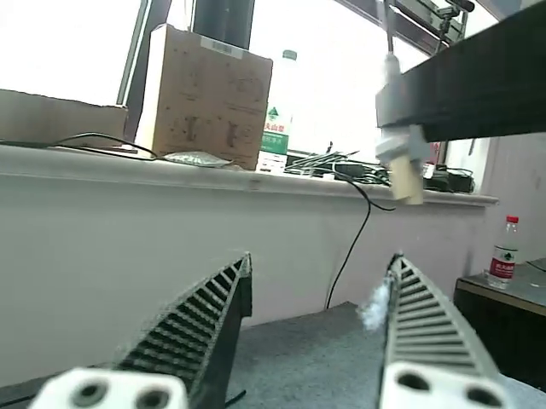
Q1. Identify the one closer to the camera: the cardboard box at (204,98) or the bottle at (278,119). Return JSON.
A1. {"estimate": "cardboard box"}

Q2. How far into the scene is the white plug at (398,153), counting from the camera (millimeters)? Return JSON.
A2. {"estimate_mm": 129}

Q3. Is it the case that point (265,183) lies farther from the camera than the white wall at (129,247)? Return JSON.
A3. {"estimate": true}

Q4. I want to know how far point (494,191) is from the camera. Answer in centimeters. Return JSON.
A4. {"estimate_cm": 131.6}

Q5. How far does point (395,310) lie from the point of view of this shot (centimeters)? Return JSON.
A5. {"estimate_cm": 9.8}

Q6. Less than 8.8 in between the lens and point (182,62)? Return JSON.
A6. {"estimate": false}

